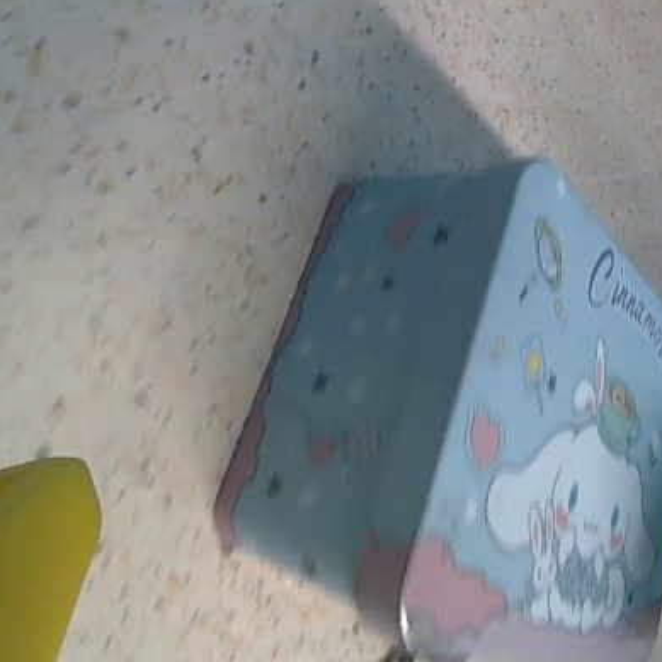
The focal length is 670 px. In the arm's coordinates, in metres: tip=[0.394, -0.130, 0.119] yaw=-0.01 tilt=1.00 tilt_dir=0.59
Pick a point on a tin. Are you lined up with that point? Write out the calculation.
Tin: pixel (490, 441)
Where the gripper would land, going straight down: (69, 399)
Offset right in the image ≈ 0.069 m
Offset up in the image ≈ -0.011 m
Image right, in the arm's axes = (cos(yaw), sin(yaw)) = (cos(-0.01), sin(-0.01)) = (1.000, -0.010)
Image up, in the arm's axes = (-sin(yaw), cos(yaw)) = (0.010, 1.000)
Move = offset right · image right + offset up · image up = 0.069 · (1.000, -0.010) + (-0.011) · (0.010, 1.000) = (0.069, -0.012) m
Goal = tip + move = (0.394, -0.130) + (0.069, -0.012) = (0.463, -0.142) m
Length of the move = √(0.069² + (-0.012)²) = 0.070 m
Lined up (within 0.02 m)? 0.070 ≥ 0.02, so no
